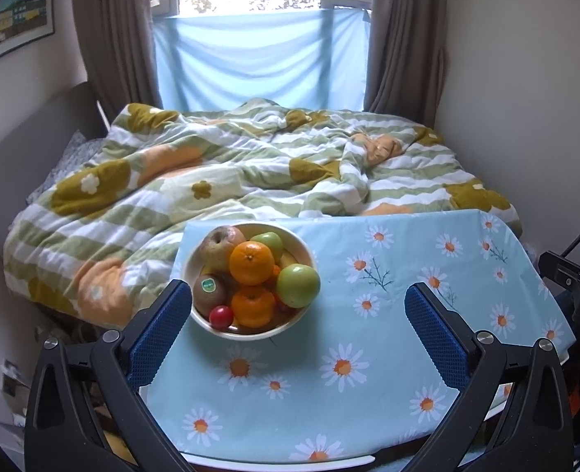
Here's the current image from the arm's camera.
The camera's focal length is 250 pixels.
pixel x=292, y=15 depth (from camera) (cm)	102
the daisy-print table at x=383, y=349 distance from the small red fruit at x=221, y=316 (cm)	22
the kiwi at x=209, y=290 camera distance (cm)	33
the cream bowl at x=251, y=333 distance from viewpoint (cm)	32
estimated depth of the small red fruit at x=221, y=316 (cm)	30
